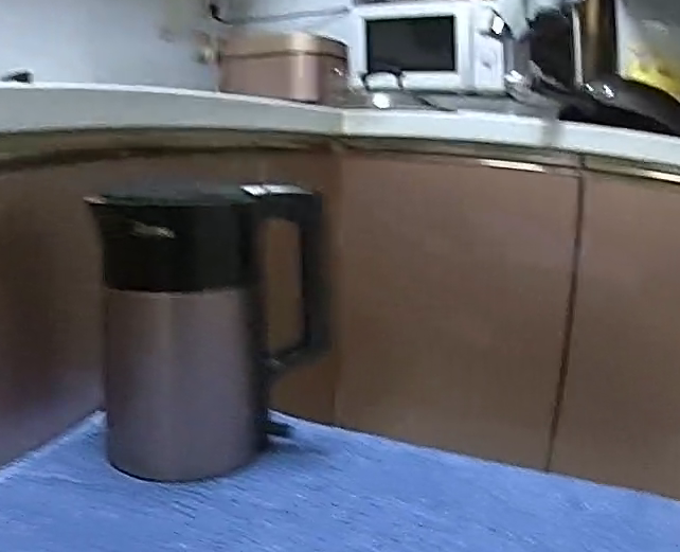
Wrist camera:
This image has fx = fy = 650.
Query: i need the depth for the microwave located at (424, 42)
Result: About 164 centimeters.
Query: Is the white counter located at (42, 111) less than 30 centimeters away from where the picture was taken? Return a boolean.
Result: False
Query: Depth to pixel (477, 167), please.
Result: About 115 centimeters.
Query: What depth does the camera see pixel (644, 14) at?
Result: About 143 centimeters.
